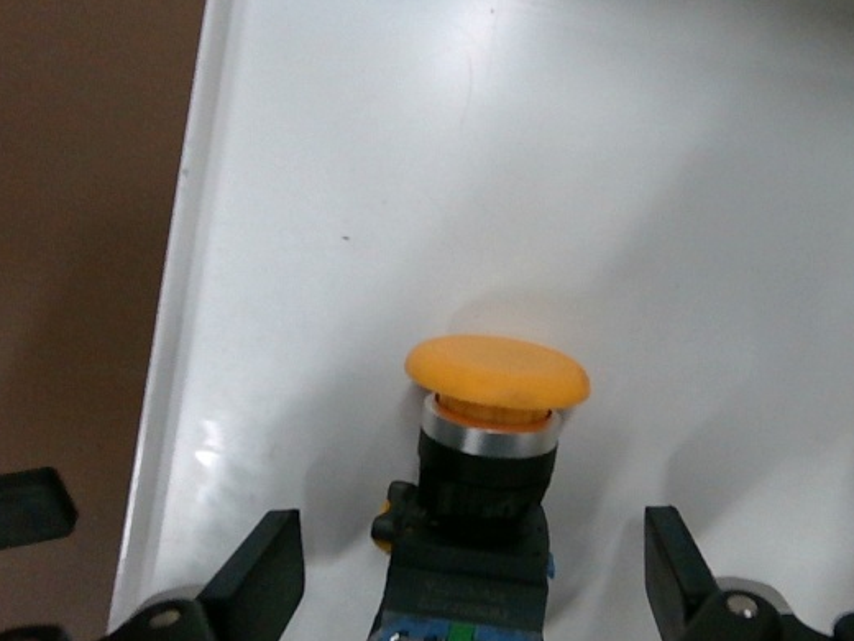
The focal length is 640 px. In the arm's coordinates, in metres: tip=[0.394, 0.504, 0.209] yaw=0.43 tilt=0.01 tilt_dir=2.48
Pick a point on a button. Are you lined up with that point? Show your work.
Button: pixel (486, 462)
Where the gripper would land: (472, 523)
Error right in the picture ~ 0.004 m
Error up in the picture ~ 0.018 m
Picture right, in the arm's axes = (cos(yaw), sin(yaw)) = (cos(0.43), sin(0.43)) = (0.909, 0.417)
Picture up, in the arm's axes = (-sin(yaw), cos(yaw)) = (-0.417, 0.909)
Move = error right * picture right + error up * picture up = 0.004 * (0.909, 0.417) + 0.018 * (-0.417, 0.909) = (-0.004, 0.018) m
Goal = tip + move = (0.394, 0.504) + (-0.004, 0.018) = (0.390, 0.522) m
Distance to move = sqrt((-0.004)**2 + 0.018**2) = 0.018 m
Lined up (within 0.02 m)? 0.018 < 0.02, so yes
